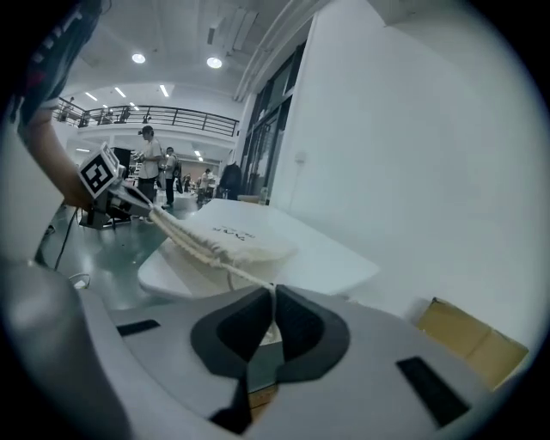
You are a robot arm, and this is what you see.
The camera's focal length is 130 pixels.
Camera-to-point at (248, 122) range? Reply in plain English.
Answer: The camera is separated from the point at (248, 122) by 429.4 cm.
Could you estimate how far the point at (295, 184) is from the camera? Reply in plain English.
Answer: The point at (295, 184) is at a depth of 109.2 cm.
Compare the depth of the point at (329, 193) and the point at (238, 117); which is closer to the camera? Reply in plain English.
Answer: The nearer to the camera, of the point at (329, 193) and the point at (238, 117), is the point at (329, 193).
